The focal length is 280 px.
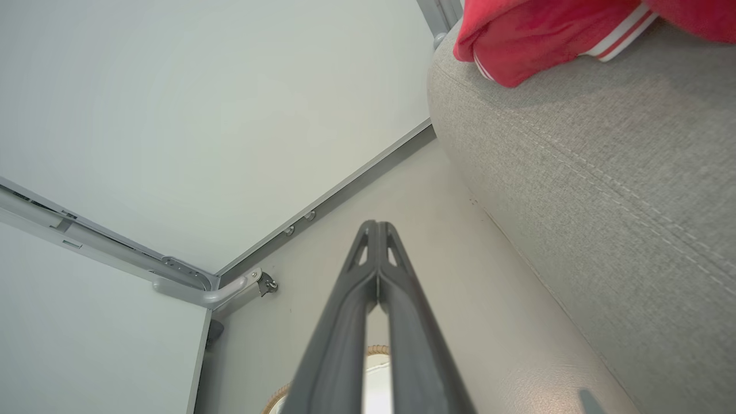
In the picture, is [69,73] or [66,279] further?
[66,279]

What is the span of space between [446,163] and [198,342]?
812 millimetres

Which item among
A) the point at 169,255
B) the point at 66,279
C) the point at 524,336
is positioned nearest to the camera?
the point at 524,336

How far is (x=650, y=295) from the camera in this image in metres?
0.150

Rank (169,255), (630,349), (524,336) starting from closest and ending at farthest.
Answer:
(630,349), (524,336), (169,255)

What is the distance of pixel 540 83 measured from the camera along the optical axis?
0.221 m

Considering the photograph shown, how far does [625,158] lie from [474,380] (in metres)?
0.401

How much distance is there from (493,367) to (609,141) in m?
0.386

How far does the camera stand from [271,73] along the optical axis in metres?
0.589

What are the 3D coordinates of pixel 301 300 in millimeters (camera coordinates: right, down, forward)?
(-171, 248, 747)

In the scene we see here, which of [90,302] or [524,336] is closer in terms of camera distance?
[524,336]

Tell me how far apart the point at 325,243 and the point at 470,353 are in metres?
0.484

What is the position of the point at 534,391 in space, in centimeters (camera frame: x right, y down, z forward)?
(23.2, 25.6, 38.0)

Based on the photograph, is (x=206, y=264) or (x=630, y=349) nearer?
(x=630, y=349)

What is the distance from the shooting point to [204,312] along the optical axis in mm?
815

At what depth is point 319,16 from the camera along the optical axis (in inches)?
21.35

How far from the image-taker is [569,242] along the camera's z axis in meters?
0.202

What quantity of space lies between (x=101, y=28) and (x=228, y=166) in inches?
13.39

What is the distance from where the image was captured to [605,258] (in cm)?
17.4

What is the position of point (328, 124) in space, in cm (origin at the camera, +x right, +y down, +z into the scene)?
(-9.2, -19.9, 68.7)

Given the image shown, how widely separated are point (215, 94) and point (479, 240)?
0.620 meters

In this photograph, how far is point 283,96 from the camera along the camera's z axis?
622 mm

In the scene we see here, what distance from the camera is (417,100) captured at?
69.5 centimetres
